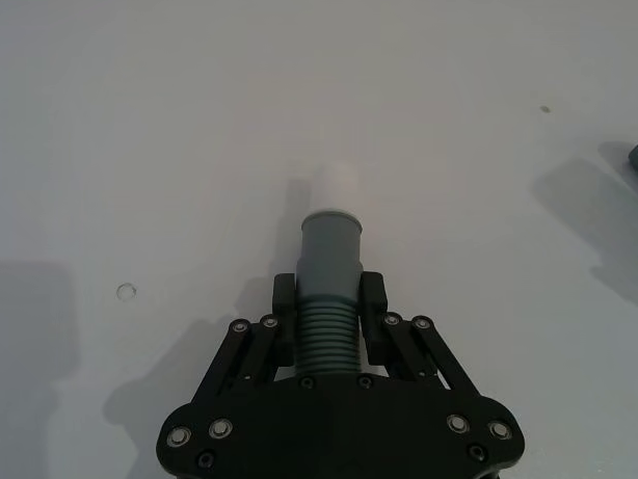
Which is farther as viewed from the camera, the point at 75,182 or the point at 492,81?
the point at 492,81

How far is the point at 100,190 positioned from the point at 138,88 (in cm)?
7.3

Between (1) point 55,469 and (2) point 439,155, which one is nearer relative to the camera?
(1) point 55,469

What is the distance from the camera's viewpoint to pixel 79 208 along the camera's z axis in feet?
0.633

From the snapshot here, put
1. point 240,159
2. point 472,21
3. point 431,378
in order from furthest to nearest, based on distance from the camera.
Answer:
point 472,21 → point 240,159 → point 431,378

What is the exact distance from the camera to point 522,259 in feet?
0.680

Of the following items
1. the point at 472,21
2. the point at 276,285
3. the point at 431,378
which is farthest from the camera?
the point at 472,21

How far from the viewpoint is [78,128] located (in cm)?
21.7

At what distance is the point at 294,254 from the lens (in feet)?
0.640

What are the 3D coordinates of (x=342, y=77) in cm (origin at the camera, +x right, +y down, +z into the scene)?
(1.5, -10.4, 26.2)

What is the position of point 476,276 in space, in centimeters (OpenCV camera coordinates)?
(7.6, 1.8, 19.9)

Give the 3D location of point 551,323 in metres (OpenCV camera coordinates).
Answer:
(0.108, 0.039, 0.190)

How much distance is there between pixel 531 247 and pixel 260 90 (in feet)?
0.580

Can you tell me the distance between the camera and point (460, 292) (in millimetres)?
194

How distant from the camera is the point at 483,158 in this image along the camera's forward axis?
24.2cm

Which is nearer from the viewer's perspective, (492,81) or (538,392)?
(538,392)

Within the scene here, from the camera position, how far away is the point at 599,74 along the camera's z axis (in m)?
0.297

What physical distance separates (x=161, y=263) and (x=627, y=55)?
365 millimetres

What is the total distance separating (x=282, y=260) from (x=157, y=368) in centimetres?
7.0

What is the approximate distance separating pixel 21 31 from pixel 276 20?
16.1 centimetres

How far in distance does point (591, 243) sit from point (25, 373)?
0.270 metres

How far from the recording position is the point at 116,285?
17.5 centimetres

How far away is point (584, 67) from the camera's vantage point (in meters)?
0.300
